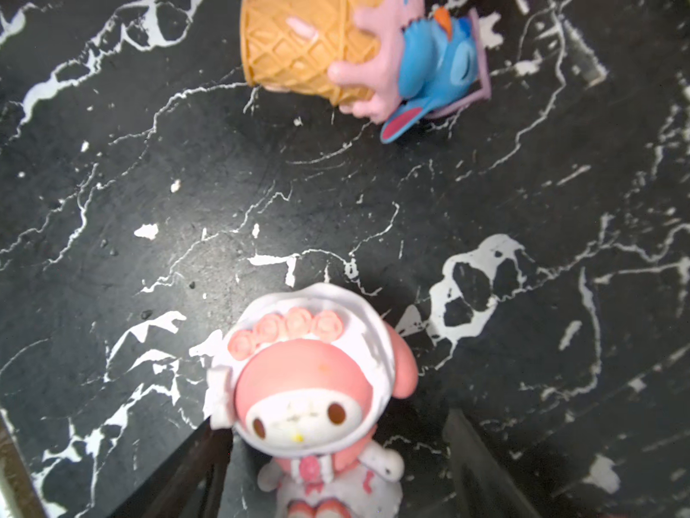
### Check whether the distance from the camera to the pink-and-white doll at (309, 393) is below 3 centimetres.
no

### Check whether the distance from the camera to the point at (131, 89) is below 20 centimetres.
yes

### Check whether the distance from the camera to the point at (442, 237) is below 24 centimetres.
yes

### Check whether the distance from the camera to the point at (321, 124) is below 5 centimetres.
no

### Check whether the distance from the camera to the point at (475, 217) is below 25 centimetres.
yes

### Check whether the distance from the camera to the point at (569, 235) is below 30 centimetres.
yes

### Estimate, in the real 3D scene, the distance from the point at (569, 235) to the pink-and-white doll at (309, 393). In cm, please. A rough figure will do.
The distance is about 10 centimetres.

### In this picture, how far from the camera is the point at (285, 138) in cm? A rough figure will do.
Its depth is about 11 centimetres.

